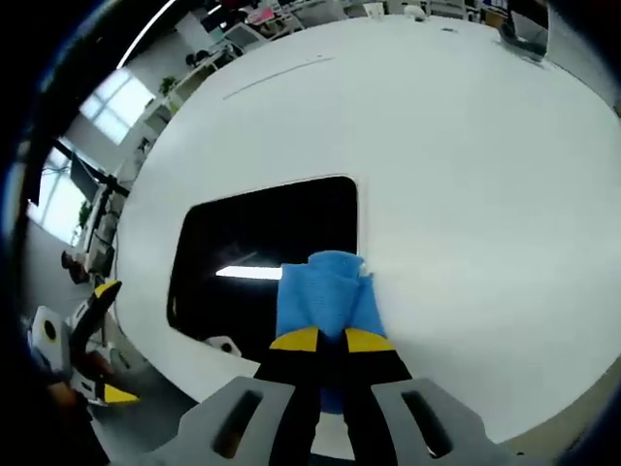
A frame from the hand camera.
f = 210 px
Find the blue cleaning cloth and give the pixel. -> [325, 291]
